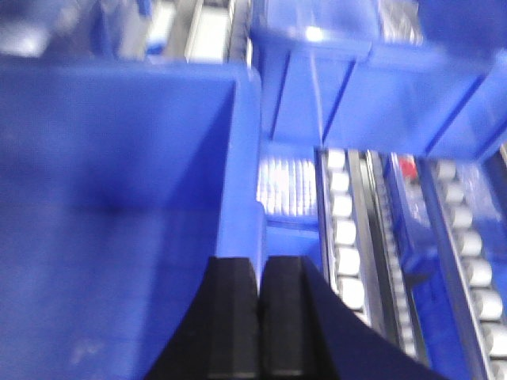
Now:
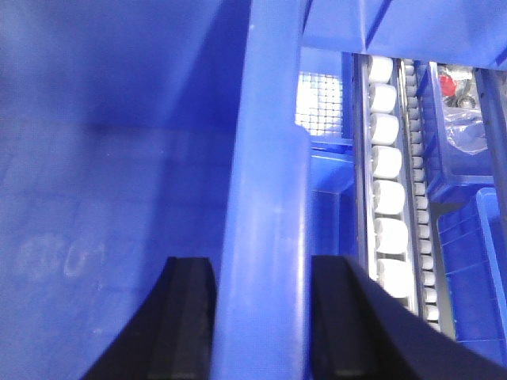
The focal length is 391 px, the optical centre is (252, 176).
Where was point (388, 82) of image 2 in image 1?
[343, 168]
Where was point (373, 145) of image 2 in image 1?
[333, 218]
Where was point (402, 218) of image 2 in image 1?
[359, 278]
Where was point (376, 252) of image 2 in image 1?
hidden
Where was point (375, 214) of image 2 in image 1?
[337, 275]
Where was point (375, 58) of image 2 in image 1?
[331, 150]
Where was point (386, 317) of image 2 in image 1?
on the gripper
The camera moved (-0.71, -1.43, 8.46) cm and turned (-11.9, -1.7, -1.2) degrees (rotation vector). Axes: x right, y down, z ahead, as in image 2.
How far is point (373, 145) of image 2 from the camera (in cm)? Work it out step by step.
Match in image 1: (333, 218)
Lens distortion: small
Without the rotation = (333, 218) rotated by (11.9, 1.7, 1.2) degrees = (345, 138)
Shift in x = 345 - 373 = -28 px
Pixels from centre = 345 - 252 = 93 px
Depth = (focal length * move right - pixels from centre * move ahead) / shift = (391 * (-0.71) - 93 * 8.46) / (-28) = (-277.61 - 786.78) / (-28) = -1064.39 / (-28) = 38.0 cm
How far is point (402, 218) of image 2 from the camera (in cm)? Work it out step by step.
Match in image 1: (359, 278)
Lens distortion: small
Without the rotation = (359, 278) rotated by (11.9, 1.7, 1.2) degrees = (367, 197)
Shift in x = 367 - 402 = -35 px
Pixels from centre = 367 - 252 = 115 px
Depth = (focal length * move right - pixels from centre * move ahead) / shift = (391 * (-0.71) - 115 * 8.46) / (-35) = (-277.61 - 972.9) / (-35) = -1250.51 / (-35) = 35.7 cm
